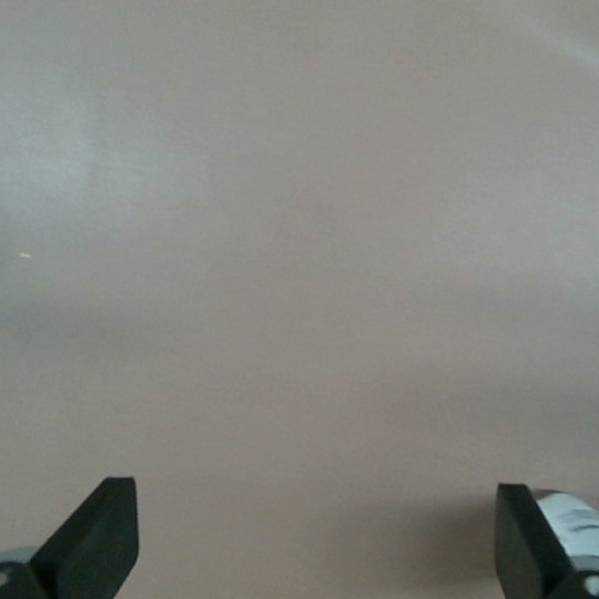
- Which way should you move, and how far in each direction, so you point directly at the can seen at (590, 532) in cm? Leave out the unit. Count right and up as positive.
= (+18.8, -14.9)
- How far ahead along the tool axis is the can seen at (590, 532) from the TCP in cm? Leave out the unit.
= 28.3
